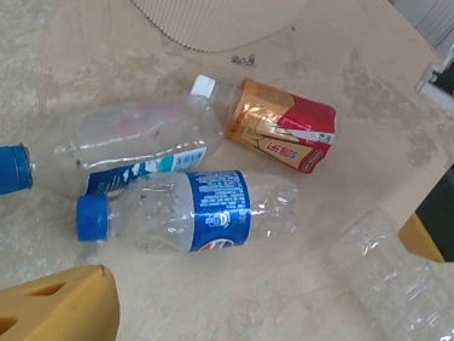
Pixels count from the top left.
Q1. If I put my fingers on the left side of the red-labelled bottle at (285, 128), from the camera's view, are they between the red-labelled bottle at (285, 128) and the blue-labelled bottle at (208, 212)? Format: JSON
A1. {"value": "yes"}

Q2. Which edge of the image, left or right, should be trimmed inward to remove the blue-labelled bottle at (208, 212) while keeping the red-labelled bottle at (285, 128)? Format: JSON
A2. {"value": "left"}

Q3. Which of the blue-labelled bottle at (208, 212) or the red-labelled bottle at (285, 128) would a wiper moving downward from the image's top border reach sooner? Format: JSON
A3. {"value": "the red-labelled bottle"}

